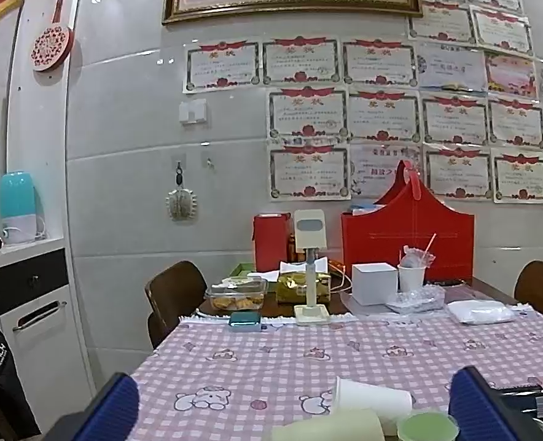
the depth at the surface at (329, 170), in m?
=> 1.23 metres.
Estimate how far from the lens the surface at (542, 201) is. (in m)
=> 1.15 metres.
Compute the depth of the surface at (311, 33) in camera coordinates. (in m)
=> 1.20 metres.
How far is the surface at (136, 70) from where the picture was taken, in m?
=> 1.27 metres.
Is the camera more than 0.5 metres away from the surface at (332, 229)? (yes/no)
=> Yes.
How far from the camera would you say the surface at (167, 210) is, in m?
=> 1.29 metres.
